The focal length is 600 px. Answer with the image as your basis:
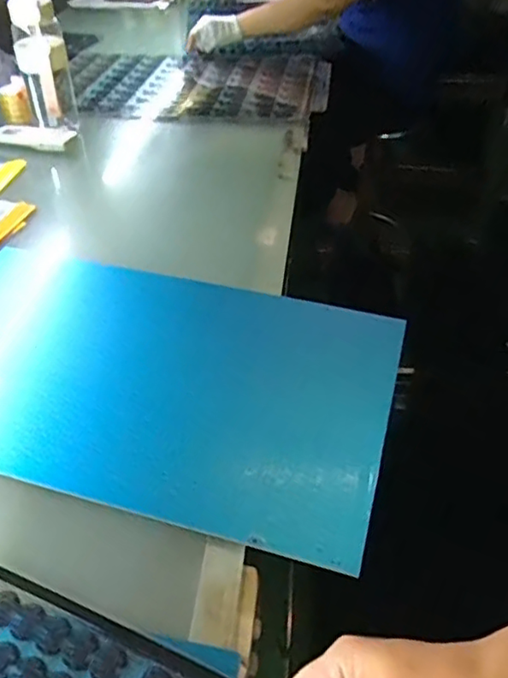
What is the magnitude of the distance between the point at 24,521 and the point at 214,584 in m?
0.158

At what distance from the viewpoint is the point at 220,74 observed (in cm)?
120.1

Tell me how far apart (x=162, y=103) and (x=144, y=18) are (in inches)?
22.66

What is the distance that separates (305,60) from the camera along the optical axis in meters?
1.143

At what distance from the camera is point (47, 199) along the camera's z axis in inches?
40.53

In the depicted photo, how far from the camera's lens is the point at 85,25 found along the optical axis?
1.596 m

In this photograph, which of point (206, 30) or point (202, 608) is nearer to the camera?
point (202, 608)

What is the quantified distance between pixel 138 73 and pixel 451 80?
1.247 meters

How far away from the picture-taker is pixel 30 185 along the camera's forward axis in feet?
3.268

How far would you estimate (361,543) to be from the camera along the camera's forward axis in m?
0.454

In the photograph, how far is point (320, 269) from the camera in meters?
1.702

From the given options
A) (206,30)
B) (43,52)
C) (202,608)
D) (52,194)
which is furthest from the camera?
(206,30)

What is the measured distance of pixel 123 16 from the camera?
1.631 metres

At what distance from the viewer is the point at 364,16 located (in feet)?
4.373

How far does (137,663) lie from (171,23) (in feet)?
5.540

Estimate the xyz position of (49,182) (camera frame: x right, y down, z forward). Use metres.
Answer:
(-0.351, -0.268, 1.009)

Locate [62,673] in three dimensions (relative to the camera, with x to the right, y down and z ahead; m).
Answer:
(-0.122, 0.212, 0.380)

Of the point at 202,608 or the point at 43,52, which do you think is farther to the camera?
the point at 43,52

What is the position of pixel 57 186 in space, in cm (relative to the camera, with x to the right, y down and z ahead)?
(-33.9, -26.4, 101.8)

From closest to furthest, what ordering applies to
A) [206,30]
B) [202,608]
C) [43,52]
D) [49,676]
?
1. [49,676]
2. [202,608]
3. [43,52]
4. [206,30]

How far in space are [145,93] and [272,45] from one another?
0.367 meters

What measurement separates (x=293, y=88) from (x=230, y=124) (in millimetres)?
150

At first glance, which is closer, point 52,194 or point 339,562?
point 339,562
